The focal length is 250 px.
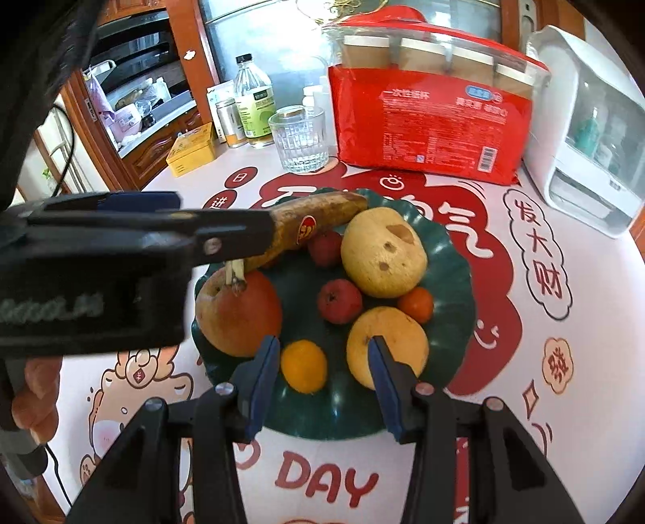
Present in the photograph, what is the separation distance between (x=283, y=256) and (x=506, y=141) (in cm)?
32.9

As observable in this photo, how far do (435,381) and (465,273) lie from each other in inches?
3.75

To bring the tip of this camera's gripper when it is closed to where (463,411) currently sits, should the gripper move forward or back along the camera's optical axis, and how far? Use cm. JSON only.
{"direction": "back", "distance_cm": 6.4}

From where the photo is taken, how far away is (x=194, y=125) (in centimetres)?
120.8

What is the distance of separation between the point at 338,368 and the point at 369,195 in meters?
0.177

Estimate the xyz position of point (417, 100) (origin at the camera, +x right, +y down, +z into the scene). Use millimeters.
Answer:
(112, -209, 221)

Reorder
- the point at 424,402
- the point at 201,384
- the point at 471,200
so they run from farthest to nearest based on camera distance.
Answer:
the point at 471,200 → the point at 201,384 → the point at 424,402

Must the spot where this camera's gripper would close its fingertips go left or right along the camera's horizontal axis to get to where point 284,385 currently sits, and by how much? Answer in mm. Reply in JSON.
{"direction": "left", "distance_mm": 30}

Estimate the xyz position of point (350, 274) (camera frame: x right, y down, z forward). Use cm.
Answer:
(2.0, -0.2, 18.3)

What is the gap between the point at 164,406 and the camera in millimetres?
62

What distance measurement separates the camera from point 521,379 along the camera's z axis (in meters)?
0.145

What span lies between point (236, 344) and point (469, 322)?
0.549ft

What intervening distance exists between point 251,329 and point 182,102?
1.709m

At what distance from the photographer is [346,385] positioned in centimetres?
16.5

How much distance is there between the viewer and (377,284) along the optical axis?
6.56 inches

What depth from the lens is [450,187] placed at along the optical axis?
292 mm

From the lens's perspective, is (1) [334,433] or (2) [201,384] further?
(2) [201,384]

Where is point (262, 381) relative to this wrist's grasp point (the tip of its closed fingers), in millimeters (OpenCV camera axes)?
(-25, 3, -43)

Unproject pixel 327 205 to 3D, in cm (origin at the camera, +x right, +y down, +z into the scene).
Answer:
(0.3, -6.0, 20.0)

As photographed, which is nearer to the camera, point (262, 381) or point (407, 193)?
point (262, 381)

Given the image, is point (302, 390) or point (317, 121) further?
point (317, 121)

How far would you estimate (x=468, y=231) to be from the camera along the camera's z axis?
0.796ft

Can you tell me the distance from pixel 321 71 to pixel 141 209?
44.5 cm

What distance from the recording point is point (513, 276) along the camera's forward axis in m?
0.202

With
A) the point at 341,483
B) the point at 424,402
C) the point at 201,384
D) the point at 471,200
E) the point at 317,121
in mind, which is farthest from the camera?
the point at 317,121

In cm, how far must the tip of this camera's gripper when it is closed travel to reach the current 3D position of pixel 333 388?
5.7

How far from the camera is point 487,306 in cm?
19.0
